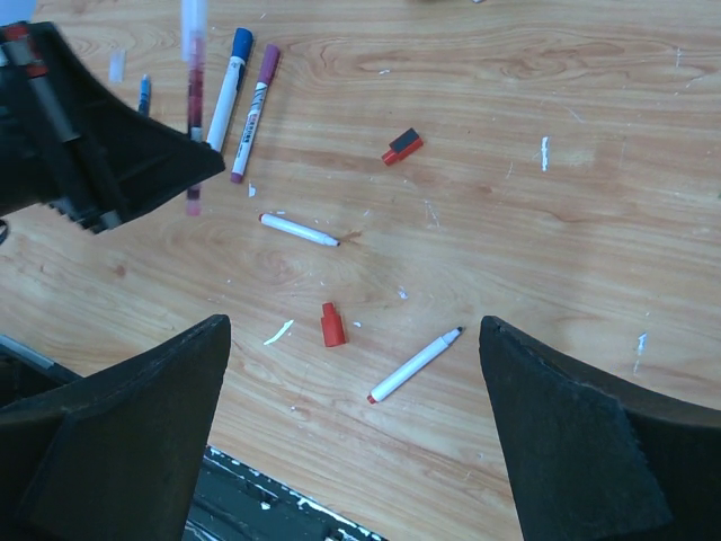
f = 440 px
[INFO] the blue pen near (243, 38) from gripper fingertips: 39.3 cm
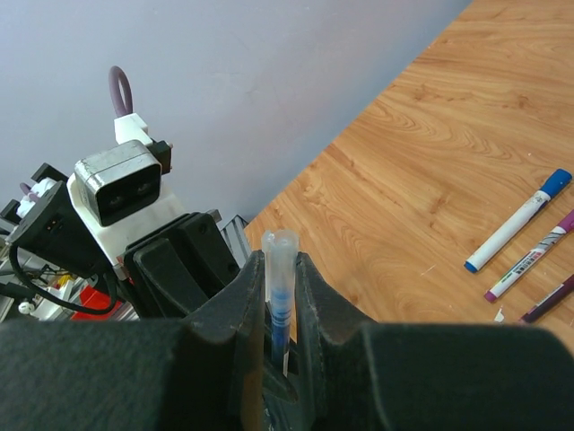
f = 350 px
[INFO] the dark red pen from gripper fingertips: 30.9 cm
